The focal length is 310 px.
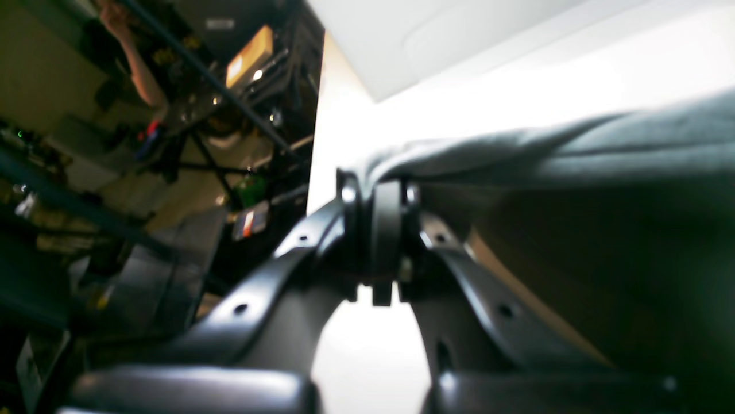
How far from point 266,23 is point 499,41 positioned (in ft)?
2.490

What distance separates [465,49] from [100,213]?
0.718 m

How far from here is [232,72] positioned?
90.0cm

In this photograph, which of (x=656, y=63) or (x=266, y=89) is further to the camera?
(x=266, y=89)

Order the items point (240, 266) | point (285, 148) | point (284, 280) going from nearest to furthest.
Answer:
1. point (284, 280)
2. point (285, 148)
3. point (240, 266)

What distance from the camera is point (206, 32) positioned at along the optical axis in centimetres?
94.3

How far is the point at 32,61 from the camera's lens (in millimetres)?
3128

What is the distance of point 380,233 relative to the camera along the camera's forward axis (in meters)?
0.094

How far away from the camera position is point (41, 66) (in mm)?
3186

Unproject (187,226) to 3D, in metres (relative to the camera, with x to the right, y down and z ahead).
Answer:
(-0.378, 0.033, 0.631)

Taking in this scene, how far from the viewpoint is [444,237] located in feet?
0.287

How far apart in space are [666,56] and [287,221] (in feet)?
3.096

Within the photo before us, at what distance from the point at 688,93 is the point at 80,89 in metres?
4.931

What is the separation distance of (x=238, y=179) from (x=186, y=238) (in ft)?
3.207

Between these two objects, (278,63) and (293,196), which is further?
(293,196)

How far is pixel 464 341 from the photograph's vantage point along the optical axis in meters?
0.067

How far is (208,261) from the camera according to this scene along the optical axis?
53.9 centimetres

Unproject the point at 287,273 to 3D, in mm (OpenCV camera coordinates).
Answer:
(-20, 15, 73)

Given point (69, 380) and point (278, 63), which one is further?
point (278, 63)

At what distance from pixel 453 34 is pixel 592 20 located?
219 millimetres

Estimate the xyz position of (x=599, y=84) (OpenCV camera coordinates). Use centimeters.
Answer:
(31.5, -17.5, 43.1)

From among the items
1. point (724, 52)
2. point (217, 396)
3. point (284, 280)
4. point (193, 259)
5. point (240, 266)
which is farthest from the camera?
point (240, 266)

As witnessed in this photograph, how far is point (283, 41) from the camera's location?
89.9cm
